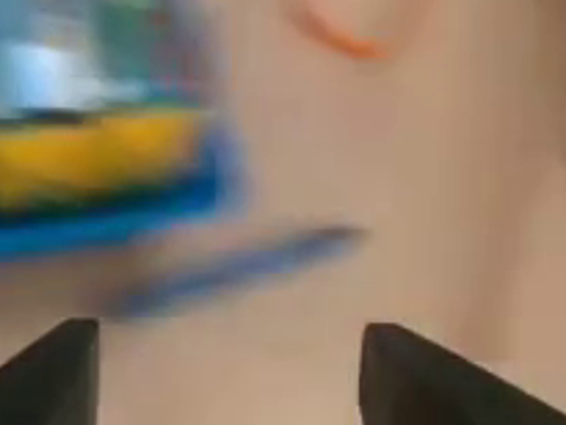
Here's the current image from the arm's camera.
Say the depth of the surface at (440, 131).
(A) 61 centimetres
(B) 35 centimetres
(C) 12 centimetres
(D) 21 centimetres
(B)
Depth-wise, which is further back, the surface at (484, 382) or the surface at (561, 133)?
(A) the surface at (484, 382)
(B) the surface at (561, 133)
(B)
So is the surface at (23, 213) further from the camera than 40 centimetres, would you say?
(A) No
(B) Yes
(A)
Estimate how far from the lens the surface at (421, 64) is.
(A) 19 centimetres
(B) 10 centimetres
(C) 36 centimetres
(C)
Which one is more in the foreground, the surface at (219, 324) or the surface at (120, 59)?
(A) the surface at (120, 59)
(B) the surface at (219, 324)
(A)
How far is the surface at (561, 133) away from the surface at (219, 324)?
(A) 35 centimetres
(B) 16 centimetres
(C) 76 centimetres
(B)
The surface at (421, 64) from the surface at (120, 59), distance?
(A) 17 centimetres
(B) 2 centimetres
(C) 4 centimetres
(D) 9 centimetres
(A)
